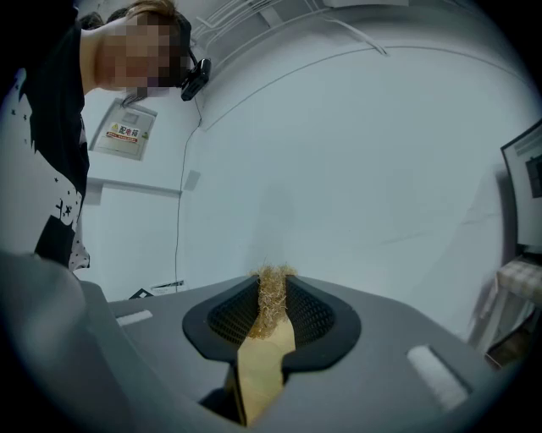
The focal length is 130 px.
(1) please estimate depth for pixel (248, 234)
Solution: about 72.4 centimetres
(2) Need depth of pixel (179, 170) from the camera.
Solution: about 99.5 centimetres
(3) Can you tell if pixel (196, 112) is more than 200 centimetres away from the camera? (Y/N)
Solution: N
(4) Compared with pixel (251, 110), is pixel (345, 122) closer to the camera? (Y/N)
Solution: Y
(5) Can you tell how far pixel (356, 123) is from the camera?
Solution: about 45.4 centimetres
(6) Estimate depth: pixel (333, 189).
Solution: about 51.1 centimetres
(7) distance pixel (248, 234) and pixel (356, 123)
Solution: about 79.3 centimetres
(8) How far is pixel (251, 110) to pixel (196, 112)?
Solution: about 89.8 centimetres
